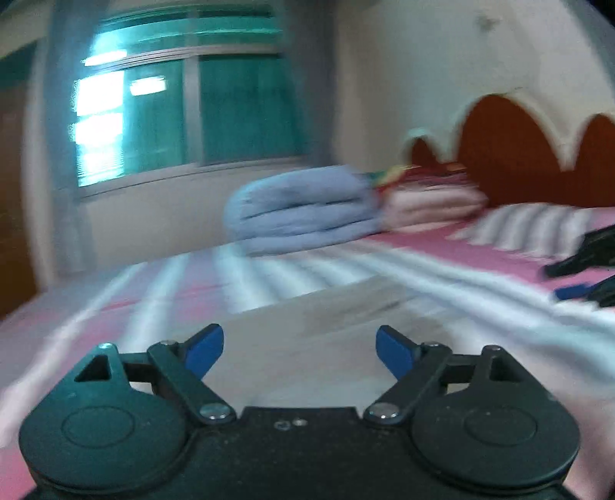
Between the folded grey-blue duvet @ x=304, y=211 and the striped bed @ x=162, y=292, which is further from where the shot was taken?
the folded grey-blue duvet
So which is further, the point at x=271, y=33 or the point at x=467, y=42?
the point at x=271, y=33
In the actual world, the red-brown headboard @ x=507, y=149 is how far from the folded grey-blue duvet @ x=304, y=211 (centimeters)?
~92.5 centimeters
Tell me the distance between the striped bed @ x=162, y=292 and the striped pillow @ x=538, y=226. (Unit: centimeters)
~105.2 centimeters
